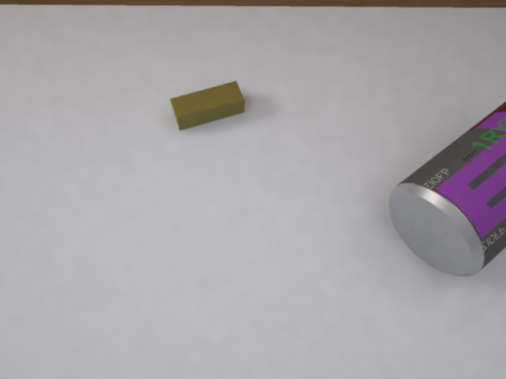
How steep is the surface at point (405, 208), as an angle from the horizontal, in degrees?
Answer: 90°
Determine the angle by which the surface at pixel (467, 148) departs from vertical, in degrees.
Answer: 50°
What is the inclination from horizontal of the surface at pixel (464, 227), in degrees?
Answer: 48°
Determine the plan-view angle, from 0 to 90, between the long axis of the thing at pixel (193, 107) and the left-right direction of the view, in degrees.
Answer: 19°
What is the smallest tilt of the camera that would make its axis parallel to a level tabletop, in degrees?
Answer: 63°
